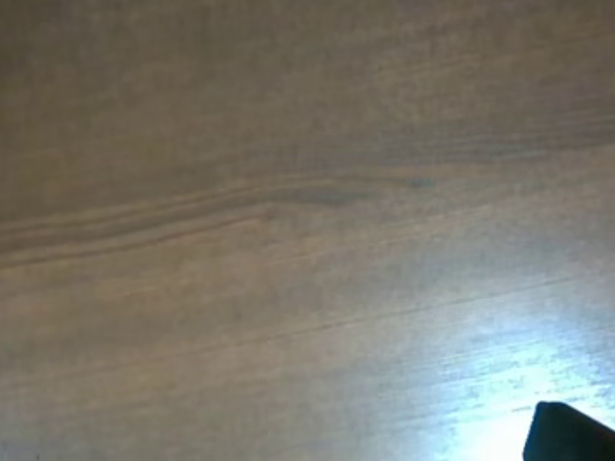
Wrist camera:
Distance (the spot at (x=472, y=285), the spot at (x=280, y=195)) (cm) ... 13.2
the spot at (x=109, y=416) observed depth (cm) ... 34.7
the spot at (x=472, y=285) depth from viewpoint (cm) ... 35.8
the spot at (x=280, y=195) z-depth (cm) ... 34.5
camera range to the spot at (x=329, y=303) (cm) ... 35.2
estimated 3D distance, the spot at (x=109, y=416) to the spot at (x=33, y=237) (cm) ... 12.3
the spot at (x=33, y=237) depth estimate (cm) ... 33.5
the spot at (x=567, y=140) distance to camera (cm) ... 35.5
